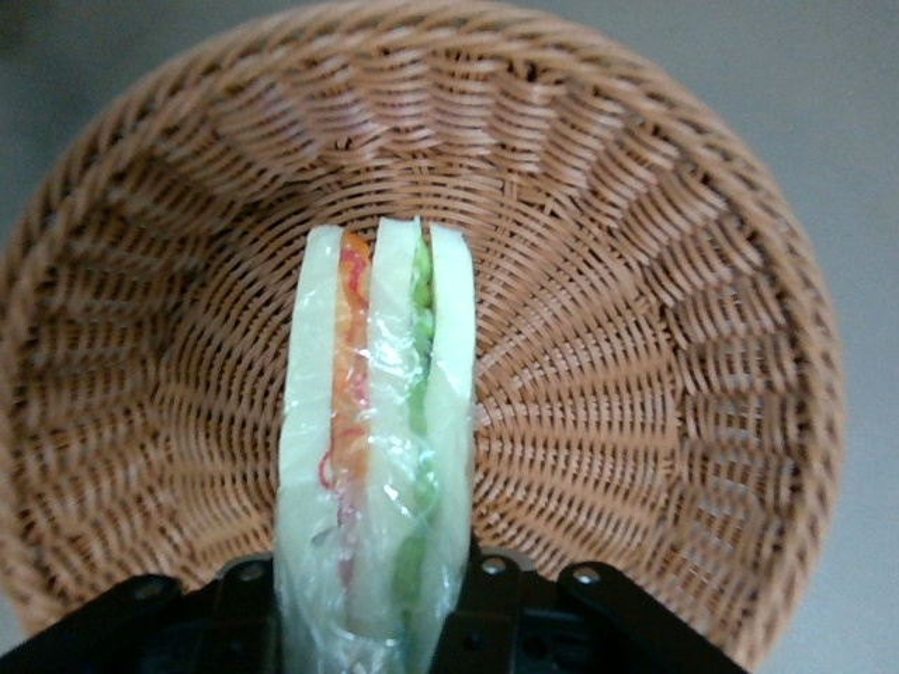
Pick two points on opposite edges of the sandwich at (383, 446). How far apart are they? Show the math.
Actual size ≈ 4.5 cm
Opposite edges: (279, 444), (471, 449)
Apparent size = sqrt((471 - 279)^2 + (449 - 444)^2) = 192 px
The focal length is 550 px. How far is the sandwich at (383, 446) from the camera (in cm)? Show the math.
Depth = focal length * actual size / apparent size = 550 * 4.5 / 192 = 12.9 cm
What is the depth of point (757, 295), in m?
0.189
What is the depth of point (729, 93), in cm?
22.5
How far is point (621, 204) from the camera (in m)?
0.204
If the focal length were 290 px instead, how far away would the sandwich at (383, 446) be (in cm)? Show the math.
Depth = focal length * actual size / apparent size = 290 * 4.5 / 192 = 6.8 cm
